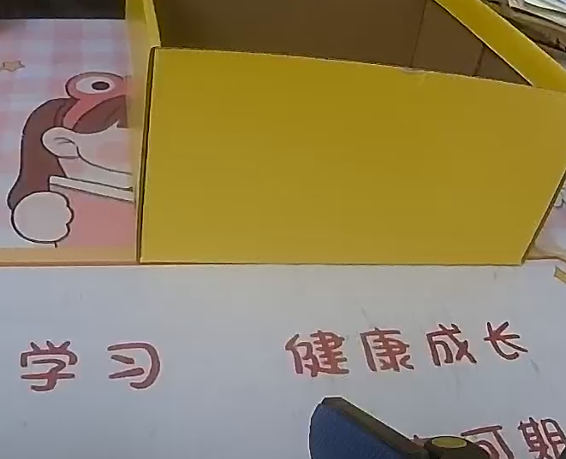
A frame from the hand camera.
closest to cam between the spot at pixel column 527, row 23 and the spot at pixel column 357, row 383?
The spot at pixel column 357, row 383.
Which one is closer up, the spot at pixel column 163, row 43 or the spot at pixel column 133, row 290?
The spot at pixel column 133, row 290.
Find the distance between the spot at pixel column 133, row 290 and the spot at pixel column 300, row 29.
Approx. 0.269 m.
